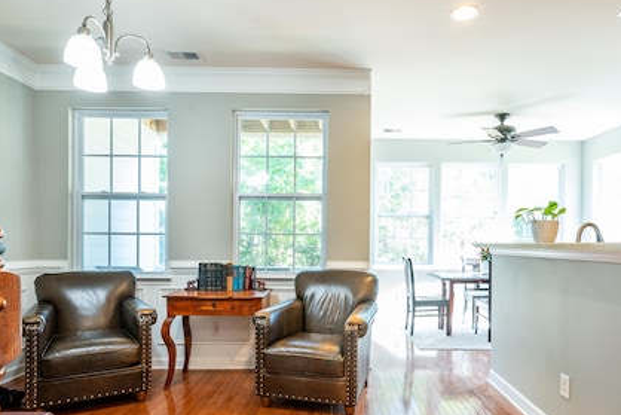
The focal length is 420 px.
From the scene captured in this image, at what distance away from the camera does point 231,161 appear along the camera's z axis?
413 cm

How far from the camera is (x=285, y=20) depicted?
3.19m

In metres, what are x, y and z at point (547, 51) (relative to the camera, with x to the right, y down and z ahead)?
(1.98, -1.29, 3.53)

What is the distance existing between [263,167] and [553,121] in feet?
13.1

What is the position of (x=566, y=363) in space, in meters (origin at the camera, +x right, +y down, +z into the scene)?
(1.48, 0.90, 2.26)

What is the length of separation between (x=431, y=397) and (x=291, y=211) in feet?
6.84

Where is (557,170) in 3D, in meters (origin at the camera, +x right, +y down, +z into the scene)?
(3.95, -0.58, 6.55)

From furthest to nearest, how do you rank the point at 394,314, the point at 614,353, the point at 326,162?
the point at 394,314
the point at 326,162
the point at 614,353

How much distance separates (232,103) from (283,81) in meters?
0.52

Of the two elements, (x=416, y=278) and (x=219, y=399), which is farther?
(x=416, y=278)

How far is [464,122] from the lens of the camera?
5750 mm

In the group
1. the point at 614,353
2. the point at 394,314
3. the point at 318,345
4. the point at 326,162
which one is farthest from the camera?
the point at 394,314

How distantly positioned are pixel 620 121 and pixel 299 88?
4393 mm

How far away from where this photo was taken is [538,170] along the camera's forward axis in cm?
658

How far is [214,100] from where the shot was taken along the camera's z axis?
164 inches

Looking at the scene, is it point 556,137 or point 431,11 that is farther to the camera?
point 556,137

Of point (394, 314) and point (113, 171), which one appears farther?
point (394, 314)

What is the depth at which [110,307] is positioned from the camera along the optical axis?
11.5 feet

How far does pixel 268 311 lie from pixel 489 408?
5.67 ft

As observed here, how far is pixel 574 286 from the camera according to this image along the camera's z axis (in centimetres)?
224

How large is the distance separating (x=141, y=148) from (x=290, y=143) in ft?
4.65

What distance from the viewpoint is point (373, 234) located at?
6.57 m
